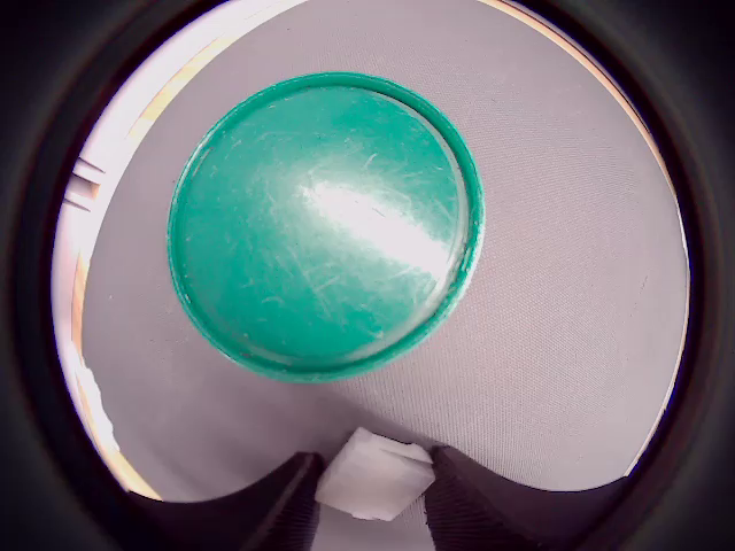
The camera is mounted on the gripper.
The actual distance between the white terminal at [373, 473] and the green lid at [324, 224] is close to 0.063 meters.
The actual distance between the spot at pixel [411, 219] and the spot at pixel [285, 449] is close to 0.070 meters.
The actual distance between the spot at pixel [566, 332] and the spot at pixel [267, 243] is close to 0.087 meters.
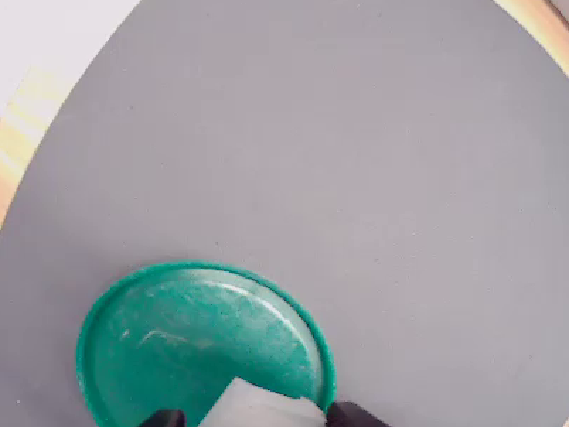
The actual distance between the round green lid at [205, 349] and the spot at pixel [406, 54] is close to 0.127 meters.
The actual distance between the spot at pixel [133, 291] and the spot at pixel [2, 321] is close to 0.069 meters.
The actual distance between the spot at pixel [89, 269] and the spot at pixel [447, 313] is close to 0.124 meters.
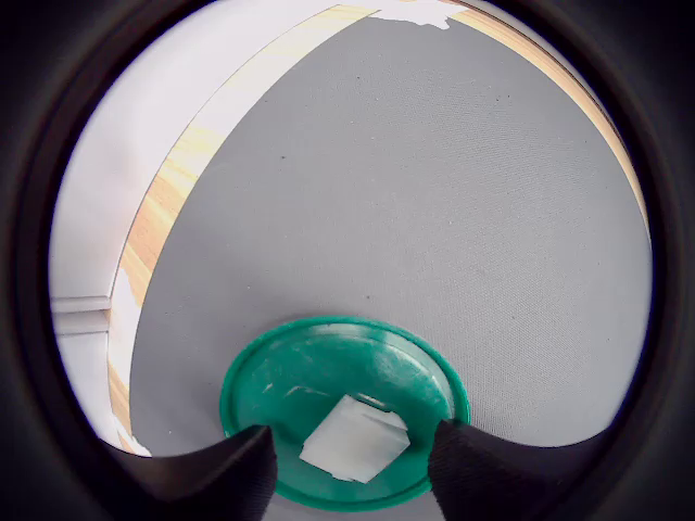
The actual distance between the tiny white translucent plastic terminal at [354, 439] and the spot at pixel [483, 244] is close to 0.074 meters.
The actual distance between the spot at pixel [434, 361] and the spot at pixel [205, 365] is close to 0.080 meters.
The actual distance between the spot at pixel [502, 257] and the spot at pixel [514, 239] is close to 0.008 meters.
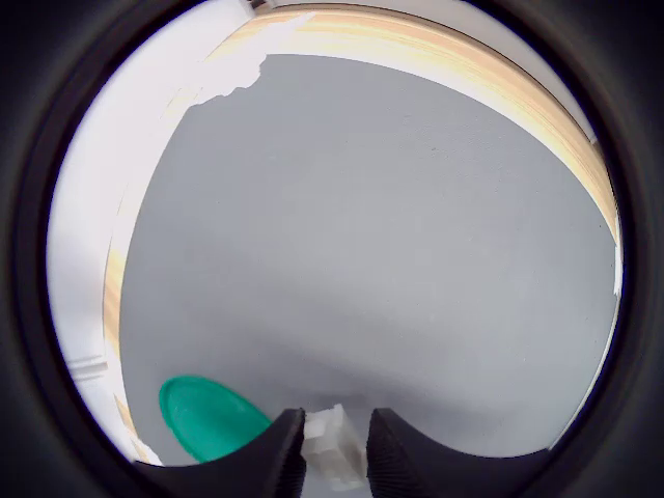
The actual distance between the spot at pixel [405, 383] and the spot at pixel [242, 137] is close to 0.132 meters.
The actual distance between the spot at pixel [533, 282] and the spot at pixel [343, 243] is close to 0.089 meters.
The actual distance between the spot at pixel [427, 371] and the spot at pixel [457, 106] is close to 0.122 meters.
